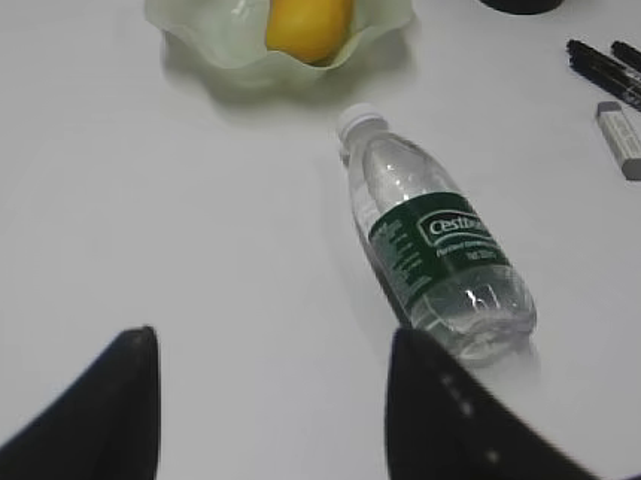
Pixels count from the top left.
> For the grey-ended white eraser to be kept by the crop, which half of the frame should be trimmed off, right or left?
left
> Is it false or true that the grey-ended white eraser lies on the side of the bottle located at [455, 285] opposite the right?
false
> If pixel rows were numbered from the bottom of the photo upward, which of the bottle located at [455, 285] or the grey-ended white eraser would sit on a lower-numbered row?
the bottle
